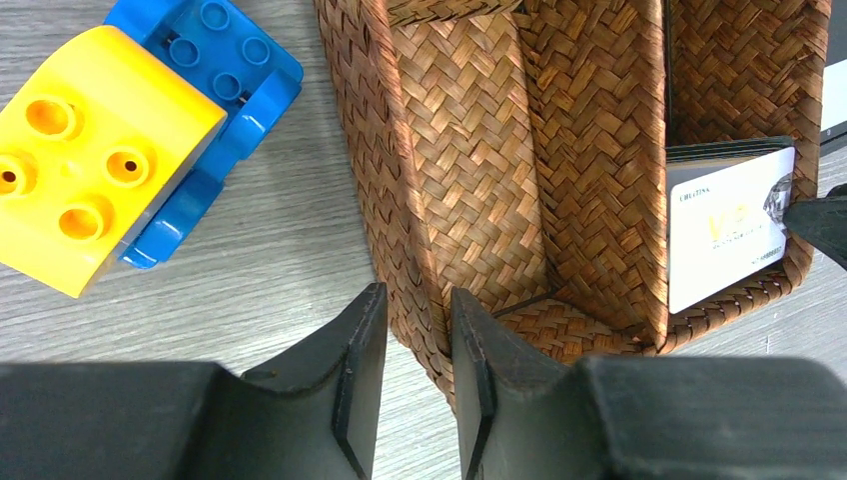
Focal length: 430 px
1. How far laterally do the gripper fingers have to travel to be aligned with the yellow-and-blue plastic toy brick @ column 100, row 150?
[A] right 7.0 cm
[B] left 7.0 cm
B
2. How far laterally do the gripper fingers have to travel to be aligned with the cards @ column 723, row 234?
[A] left 13.1 cm
[B] right 13.1 cm
B
3. Tool tip moves 4.8 cm along its heading. Still short of the cards @ column 723, row 234 afterwards?
[A] Yes
[B] No
B
4. what depth is the yellow-and-blue plastic toy brick @ column 100, row 150 at
[A] 16.8 cm
[B] 9.7 cm
B
